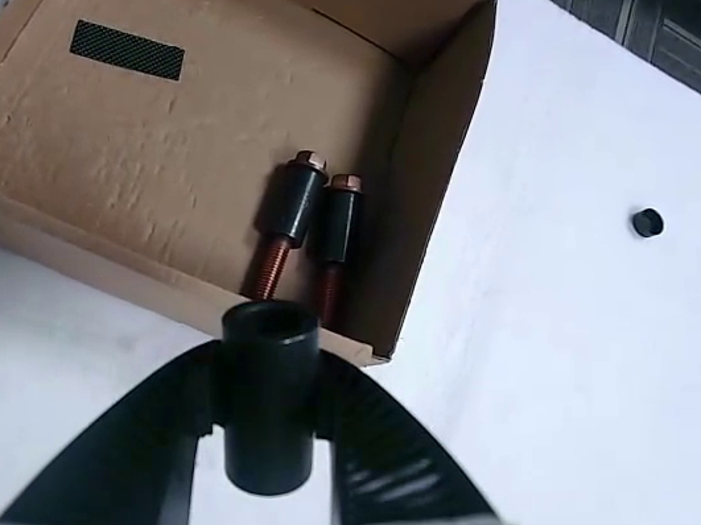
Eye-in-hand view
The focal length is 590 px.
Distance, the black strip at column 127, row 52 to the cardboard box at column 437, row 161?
approx 0.151 metres
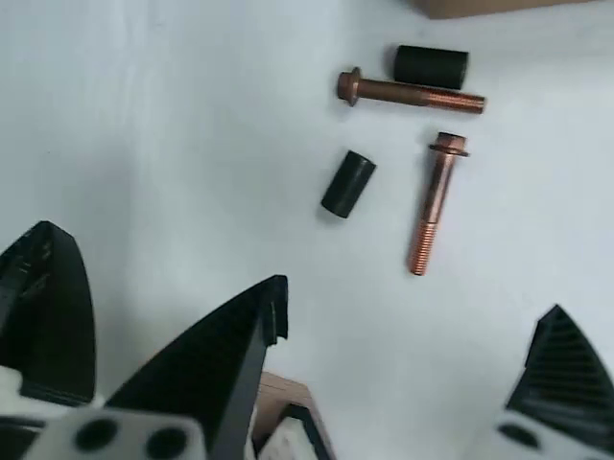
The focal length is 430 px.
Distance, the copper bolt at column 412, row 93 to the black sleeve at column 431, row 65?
approx 0.016 metres
